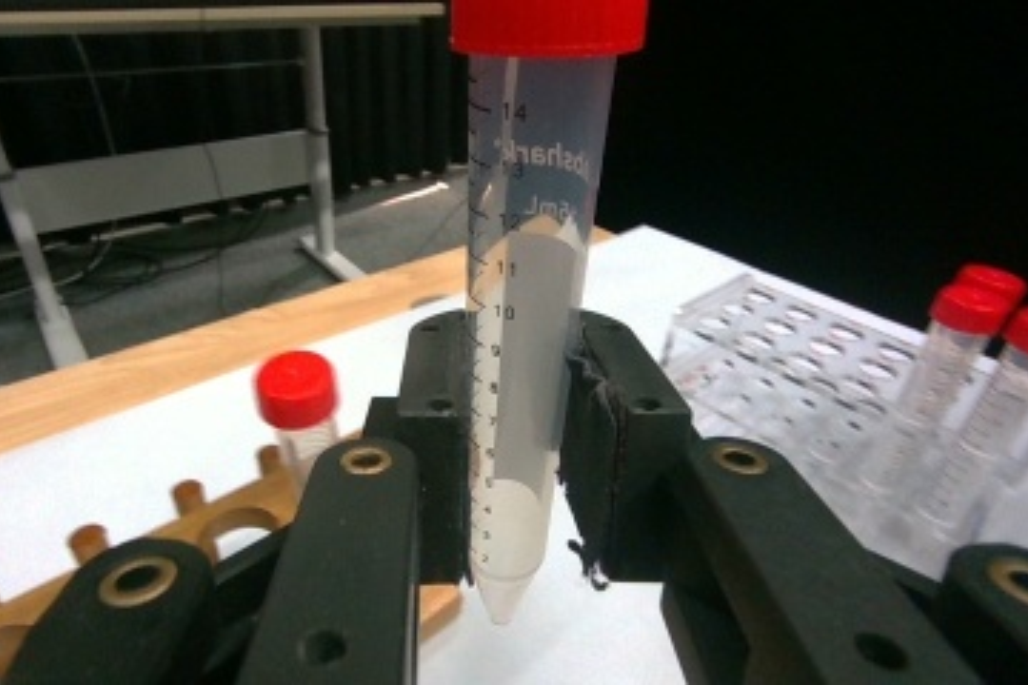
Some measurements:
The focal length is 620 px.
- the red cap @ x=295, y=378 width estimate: 0.02 metres
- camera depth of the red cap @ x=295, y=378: 0.16 metres
